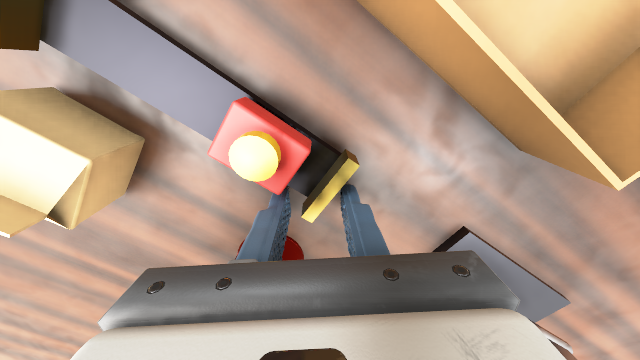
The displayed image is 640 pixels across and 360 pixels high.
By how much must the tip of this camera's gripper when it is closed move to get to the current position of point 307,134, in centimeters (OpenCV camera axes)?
(-0.4, -4.1, -3.0)

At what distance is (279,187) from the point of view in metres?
0.127

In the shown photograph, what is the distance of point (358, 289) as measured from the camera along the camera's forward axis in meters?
0.063

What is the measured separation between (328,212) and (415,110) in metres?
0.091

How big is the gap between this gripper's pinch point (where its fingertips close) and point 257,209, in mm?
45

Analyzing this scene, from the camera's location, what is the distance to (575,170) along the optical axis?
4.43 inches

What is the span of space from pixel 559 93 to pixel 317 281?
0.172 metres

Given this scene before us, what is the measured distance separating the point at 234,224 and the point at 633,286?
0.365 metres

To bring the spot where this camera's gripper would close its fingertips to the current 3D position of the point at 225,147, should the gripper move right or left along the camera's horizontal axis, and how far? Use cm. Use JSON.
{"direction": "left", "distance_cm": 4.6}

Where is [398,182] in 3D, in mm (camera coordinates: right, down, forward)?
(56, 2, 159)

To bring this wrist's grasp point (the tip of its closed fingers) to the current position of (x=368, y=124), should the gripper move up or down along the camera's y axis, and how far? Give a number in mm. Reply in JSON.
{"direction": "up", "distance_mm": 48}

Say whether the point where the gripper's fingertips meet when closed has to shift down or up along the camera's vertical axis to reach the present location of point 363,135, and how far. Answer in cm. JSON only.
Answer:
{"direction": "up", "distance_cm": 4.2}

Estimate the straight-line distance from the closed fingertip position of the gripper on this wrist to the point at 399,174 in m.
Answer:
0.062

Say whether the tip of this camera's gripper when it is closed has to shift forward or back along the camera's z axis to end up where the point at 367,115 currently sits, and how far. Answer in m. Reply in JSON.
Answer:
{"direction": "back", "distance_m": 0.025}

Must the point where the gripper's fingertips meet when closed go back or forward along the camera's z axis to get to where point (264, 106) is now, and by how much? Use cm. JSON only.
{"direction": "back", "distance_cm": 3.7}

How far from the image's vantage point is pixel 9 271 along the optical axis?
0.649ft

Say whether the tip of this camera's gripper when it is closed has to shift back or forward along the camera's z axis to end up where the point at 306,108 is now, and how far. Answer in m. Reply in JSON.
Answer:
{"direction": "back", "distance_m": 0.027}

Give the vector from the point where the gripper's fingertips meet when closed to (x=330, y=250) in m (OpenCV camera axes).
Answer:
(0.012, 0.045, 0.024)

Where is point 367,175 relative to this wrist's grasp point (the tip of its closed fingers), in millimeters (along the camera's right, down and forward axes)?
(37, -17, -7)

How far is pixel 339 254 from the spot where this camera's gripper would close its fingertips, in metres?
0.059
